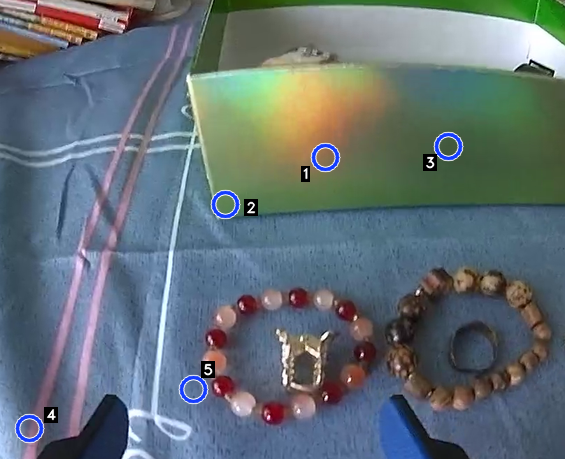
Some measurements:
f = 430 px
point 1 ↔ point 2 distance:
0.049 metres
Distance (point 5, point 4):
0.066 metres
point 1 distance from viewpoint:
0.173 metres
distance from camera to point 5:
0.139 metres
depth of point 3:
0.170 metres
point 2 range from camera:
0.190 metres
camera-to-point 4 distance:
0.125 metres
